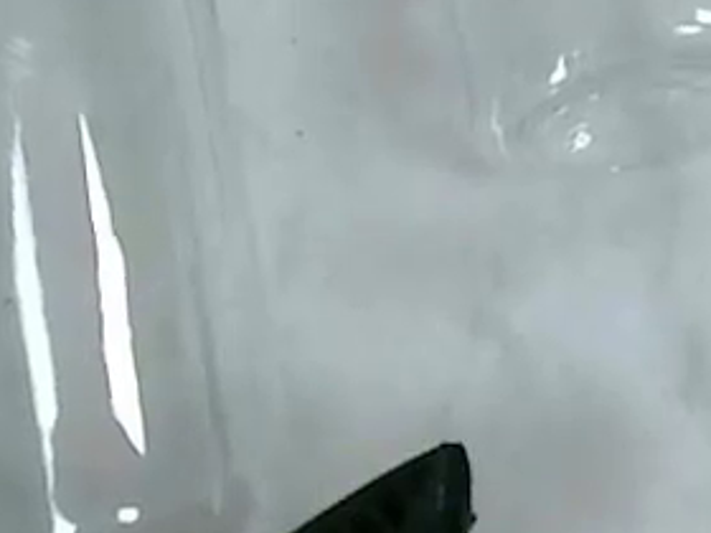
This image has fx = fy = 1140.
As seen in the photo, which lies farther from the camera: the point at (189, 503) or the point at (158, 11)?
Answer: Of the point at (189, 503) and the point at (158, 11), the more remote from the camera is the point at (158, 11).
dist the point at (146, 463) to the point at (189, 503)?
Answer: Taking depth into account, the point at (146, 463) and the point at (189, 503) are 8 millimetres apart.
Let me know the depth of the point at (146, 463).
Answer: The distance between the lens and the point at (146, 463) is 156 millimetres.
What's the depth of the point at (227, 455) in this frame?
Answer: In camera coordinates, the point at (227, 455) has a depth of 158 millimetres.
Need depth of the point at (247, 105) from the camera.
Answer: Along the camera's viewing axis, the point at (247, 105) is 175 millimetres out.
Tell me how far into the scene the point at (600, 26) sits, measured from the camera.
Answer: Looking through the camera, the point at (600, 26) is about 179 millimetres away.
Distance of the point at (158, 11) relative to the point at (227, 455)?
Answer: Measured in 3D, the distance from the point at (227, 455) to the point at (158, 11) is 67 millimetres.
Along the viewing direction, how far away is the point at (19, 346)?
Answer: Judging by eye, the point at (19, 346) is 160 millimetres from the camera.
